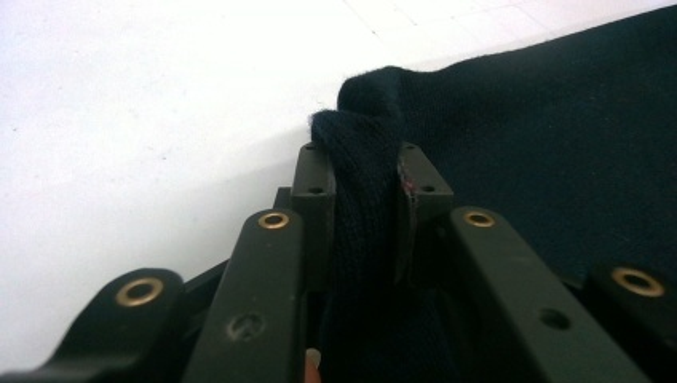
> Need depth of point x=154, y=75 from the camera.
approximately 14.6 centimetres
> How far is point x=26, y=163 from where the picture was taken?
approximately 11.5 centimetres
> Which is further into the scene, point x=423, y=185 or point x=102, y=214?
point x=102, y=214
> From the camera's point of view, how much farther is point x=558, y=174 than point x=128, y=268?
approximately 4.0 centimetres
